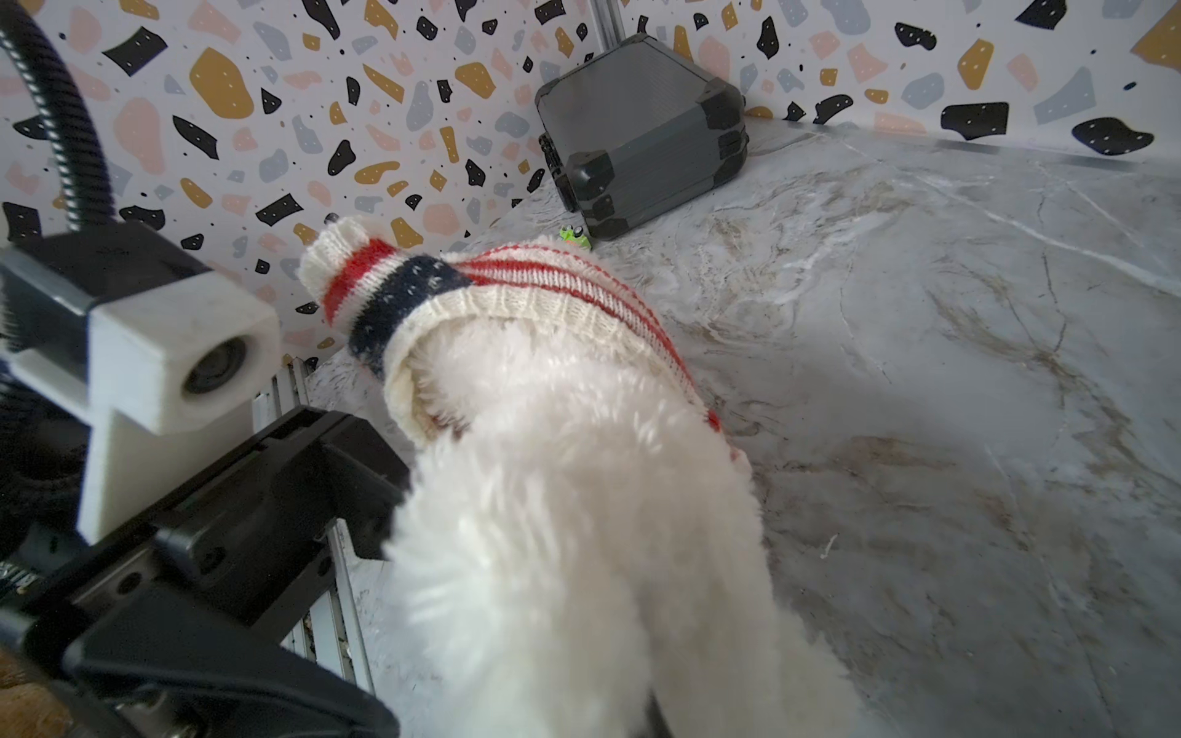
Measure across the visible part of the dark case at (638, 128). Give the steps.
Physical size: about 23.7 cm
Edges: (551, 172), (729, 84)
Apparent size = sqrt((729 - 551)^2 + (172 - 84)^2) = 199 px
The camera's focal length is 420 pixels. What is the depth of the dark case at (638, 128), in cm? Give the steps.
Distance from the camera = focal length * physical size / apparent size = 420 * 23.7 / 199 = 50.0 cm
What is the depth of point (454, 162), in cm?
68.5
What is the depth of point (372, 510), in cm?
17.9
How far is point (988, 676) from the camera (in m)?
0.211
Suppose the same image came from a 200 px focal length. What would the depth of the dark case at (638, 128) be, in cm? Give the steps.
Distance from the camera = focal length * physical size / apparent size = 200 * 23.7 / 199 = 23.8 cm
